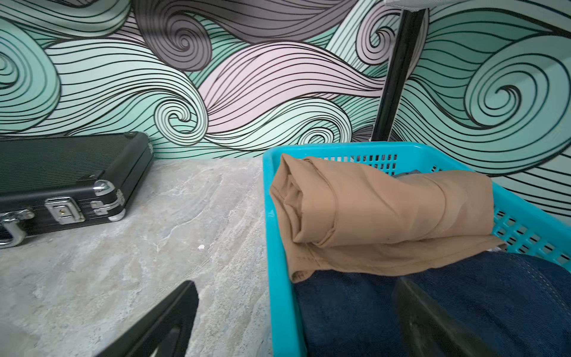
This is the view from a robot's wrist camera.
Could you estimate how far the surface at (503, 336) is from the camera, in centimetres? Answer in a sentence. The z-distance from the camera to the surface at (503, 336) is 13.5 cm.
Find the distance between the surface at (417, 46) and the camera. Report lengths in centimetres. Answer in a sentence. The camera is separated from the surface at (417, 46) by 41.5 cm.
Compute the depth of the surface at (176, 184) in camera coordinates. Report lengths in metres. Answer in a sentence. The surface at (176, 184) is at a depth of 0.381 m.
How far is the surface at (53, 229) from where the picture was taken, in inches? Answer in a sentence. From the lens, the surface at (53, 229) is about 10.5 in away.
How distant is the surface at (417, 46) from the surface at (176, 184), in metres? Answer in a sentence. The surface at (417, 46) lies at a distance from the surface at (176, 184) of about 0.551 m.
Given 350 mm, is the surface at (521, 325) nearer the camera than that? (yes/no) yes
